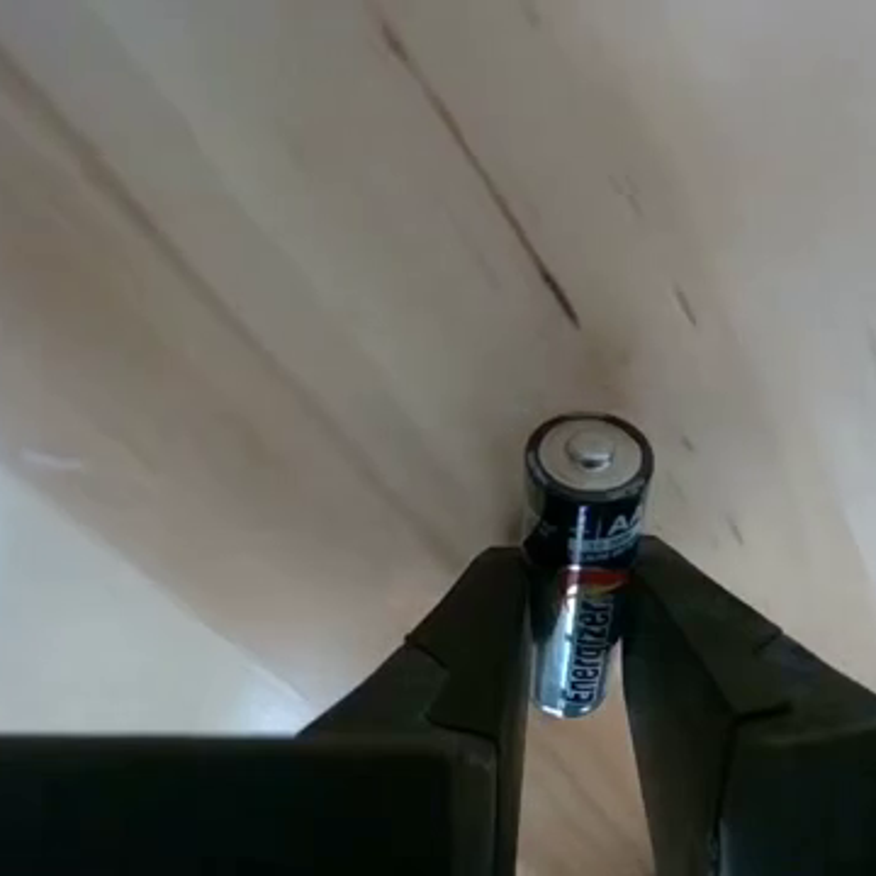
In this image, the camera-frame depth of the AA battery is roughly 89 millimeters.
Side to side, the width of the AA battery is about 12 millimeters.
